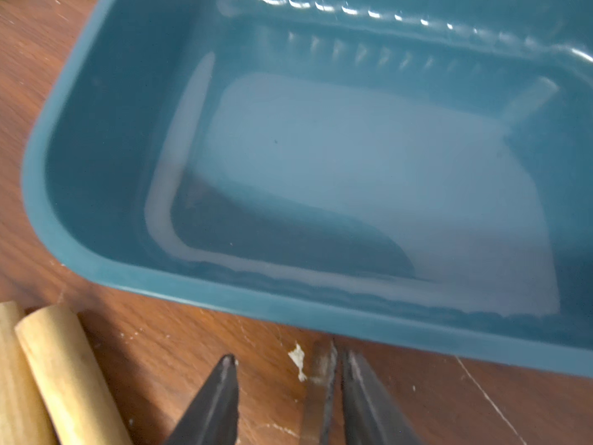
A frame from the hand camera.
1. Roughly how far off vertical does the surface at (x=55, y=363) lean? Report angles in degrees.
72°.
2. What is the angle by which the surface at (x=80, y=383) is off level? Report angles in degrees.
41°.
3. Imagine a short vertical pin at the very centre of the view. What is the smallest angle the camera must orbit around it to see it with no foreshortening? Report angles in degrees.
69°.
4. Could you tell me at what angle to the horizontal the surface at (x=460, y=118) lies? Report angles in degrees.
2°.
